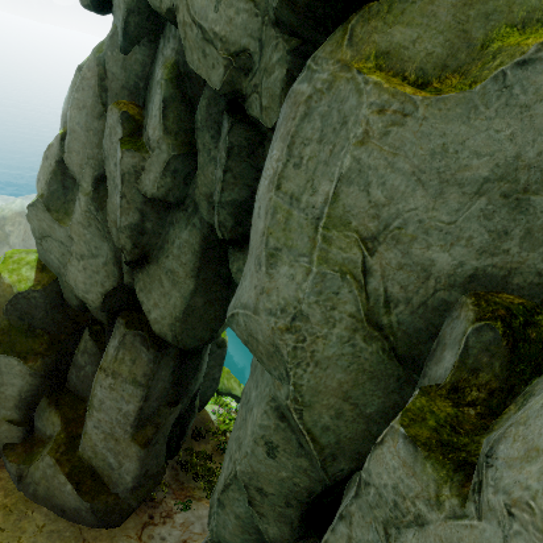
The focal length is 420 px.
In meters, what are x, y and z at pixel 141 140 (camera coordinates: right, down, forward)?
(-2.84, -2.79, 9.24)

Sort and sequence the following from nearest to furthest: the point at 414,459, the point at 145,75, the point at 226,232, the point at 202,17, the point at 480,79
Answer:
the point at 414,459, the point at 480,79, the point at 202,17, the point at 226,232, the point at 145,75

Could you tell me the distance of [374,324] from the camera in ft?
12.4

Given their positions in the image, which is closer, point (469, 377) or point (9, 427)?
point (469, 377)

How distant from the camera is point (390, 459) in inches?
107

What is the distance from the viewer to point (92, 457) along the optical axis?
12557mm

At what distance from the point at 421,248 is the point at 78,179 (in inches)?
402

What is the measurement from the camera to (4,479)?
12808 millimetres

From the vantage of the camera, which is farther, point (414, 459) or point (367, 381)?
point (367, 381)

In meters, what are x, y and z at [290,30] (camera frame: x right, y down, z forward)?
(0.18, -2.58, 4.92)

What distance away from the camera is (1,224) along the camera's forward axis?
42783 mm

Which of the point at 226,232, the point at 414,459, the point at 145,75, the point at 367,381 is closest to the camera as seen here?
the point at 414,459

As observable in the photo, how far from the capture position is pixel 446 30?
147 inches

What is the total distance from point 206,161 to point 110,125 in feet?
11.1

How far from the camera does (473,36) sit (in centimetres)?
374

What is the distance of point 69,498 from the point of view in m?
12.2

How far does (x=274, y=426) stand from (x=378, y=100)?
122 inches

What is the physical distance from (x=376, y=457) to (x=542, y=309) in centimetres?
182

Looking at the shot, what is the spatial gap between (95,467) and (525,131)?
13.9 metres

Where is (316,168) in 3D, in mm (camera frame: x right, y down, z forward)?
(370, -859, 3756)

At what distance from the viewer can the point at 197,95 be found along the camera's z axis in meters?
8.35

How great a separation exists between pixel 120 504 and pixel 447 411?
13.1 meters

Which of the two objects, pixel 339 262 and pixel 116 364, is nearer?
pixel 339 262
